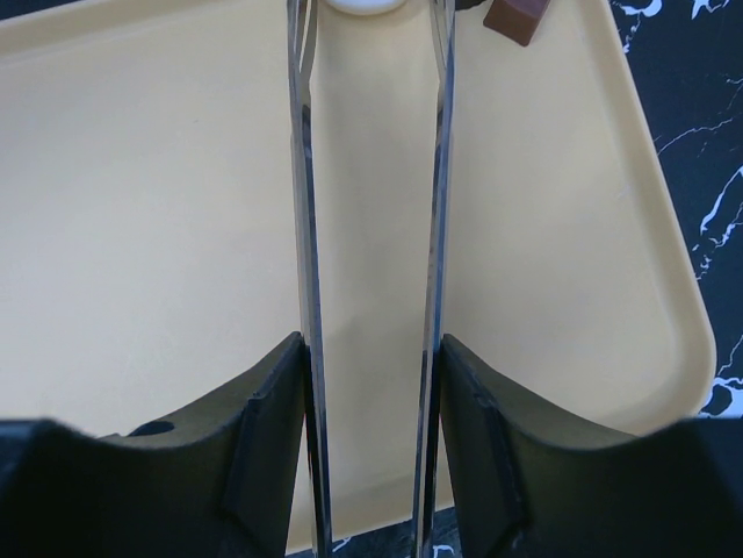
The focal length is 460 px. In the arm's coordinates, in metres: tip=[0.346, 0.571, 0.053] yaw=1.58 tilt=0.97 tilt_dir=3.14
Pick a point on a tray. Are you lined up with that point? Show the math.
Tray: pixel (148, 267)
Going straight down, the gripper lands at: (370, 341)
Offset right in the image ~ -0.088 m
Offset up in the image ~ 0.029 m
Image right, in the arm's axes = (cos(yaw), sin(yaw)) = (cos(1.58), sin(1.58)) = (-0.009, 1.000)
Image up, in the arm's axes = (-sin(yaw), cos(yaw)) = (-1.000, -0.009)
Move = offset right * image right + offset up * image up = -0.088 * (-0.009, 1.000) + 0.029 * (-1.000, -0.009) = (-0.028, -0.088) m
New position = tip + move = (0.346, 0.571) + (-0.028, -0.088) = (0.318, 0.483) m
Distance to move = sqrt((-0.028)**2 + (-0.088)**2) = 0.092 m
Lined up (within 0.02 m)? 0.092 >= 0.02, so no
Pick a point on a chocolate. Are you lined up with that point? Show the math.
Chocolate: pixel (514, 18)
Going straight down, the gripper lands at: (370, 341)
Offset right in the image ~ 0.057 m
Offset up in the image ~ 0.125 m
Image right, in the arm's axes = (cos(yaw), sin(yaw)) = (cos(1.58), sin(1.58)) = (-0.009, 1.000)
Image up, in the arm's axes = (-sin(yaw), cos(yaw)) = (-1.000, -0.009)
Move = offset right * image right + offset up * image up = 0.057 * (-0.009, 1.000) + 0.125 * (-1.000, -0.009) = (-0.126, 0.056) m
New position = tip + move = (0.346, 0.571) + (-0.126, 0.056) = (0.220, 0.627) m
Distance to move = sqrt((-0.126)**2 + 0.056**2) = 0.138 m
Lined up (within 0.02 m)? 0.138 >= 0.02, so no
